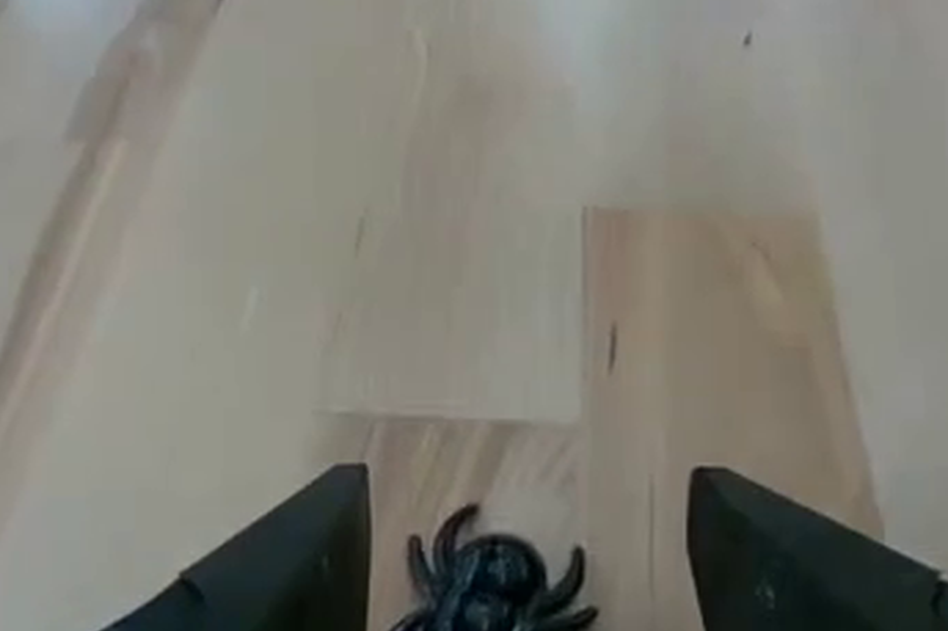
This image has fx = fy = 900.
1. The gripper should point straight at the black spider trinket @ <486, 618>. How far must it move in each in-plane direction?
Shift 5 mm to the left and 21 mm down.
2. Depth of the black spider trinket @ <486, 618> from the viewer?
It's 122 mm away.
